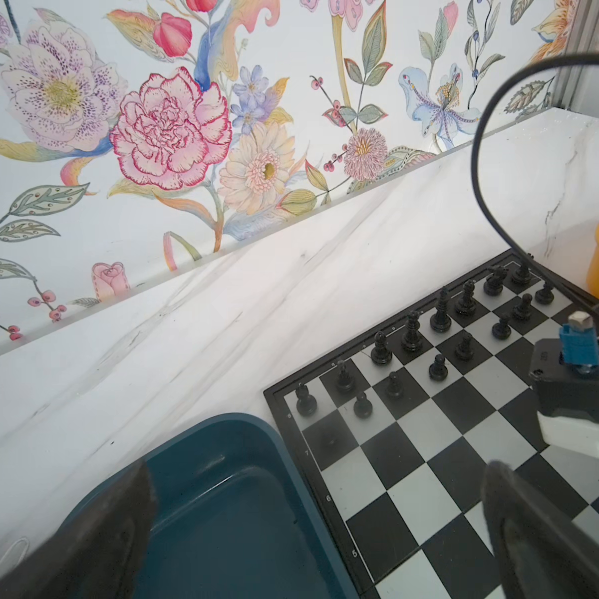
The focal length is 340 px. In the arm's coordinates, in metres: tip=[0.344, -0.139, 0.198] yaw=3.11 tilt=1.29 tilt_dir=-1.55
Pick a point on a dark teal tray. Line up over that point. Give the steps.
Dark teal tray: pixel (238, 518)
Spot straight below the gripper: (353, 577)
Offset right in the image ≈ -0.089 m
Offset up in the image ≈ 0.045 m
Image right, in the arm's axes = (cos(yaw), sin(yaw)) = (cos(3.11), sin(3.11)) = (-1.000, 0.032)
Image up, in the arm's axes = (-sin(yaw), cos(yaw)) = (-0.032, -1.000)
Move = offset right × image right + offset up × image up = -0.089 × (-1.000, 0.032) + 0.045 × (-0.032, -1.000) = (0.088, -0.048) m
Target = tip + move = (0.344, -0.139) + (0.088, -0.048) = (0.432, -0.187) m
Length of the move = √(0.088² + (-0.048)²) = 0.100 m
Lined up to begin with (within 0.02 m)? 0.100 ≥ 0.02, so no
